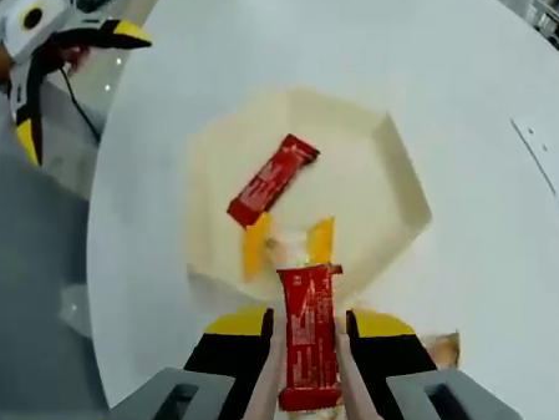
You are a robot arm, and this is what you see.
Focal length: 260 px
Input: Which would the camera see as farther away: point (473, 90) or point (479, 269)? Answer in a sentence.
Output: Of the pair point (473, 90) and point (479, 269), the one farther out is point (473, 90).
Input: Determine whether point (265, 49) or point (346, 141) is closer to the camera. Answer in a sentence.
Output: Comparing how far point (265, 49) and point (346, 141) are from the camera, the nearer is point (346, 141).
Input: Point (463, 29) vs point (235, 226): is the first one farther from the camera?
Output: Yes
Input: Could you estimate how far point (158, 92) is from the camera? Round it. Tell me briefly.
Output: The camera's distance to point (158, 92) comes out to 13 inches.
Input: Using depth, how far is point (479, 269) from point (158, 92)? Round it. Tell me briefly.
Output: Going straight from point (479, 269) to point (158, 92) covers 18 inches.
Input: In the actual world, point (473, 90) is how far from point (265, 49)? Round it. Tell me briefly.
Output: The 3D distance between point (473, 90) and point (265, 49) comes to 13 inches.
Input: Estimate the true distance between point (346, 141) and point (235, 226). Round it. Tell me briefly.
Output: Point (346, 141) and point (235, 226) sit about 5 inches from each other.
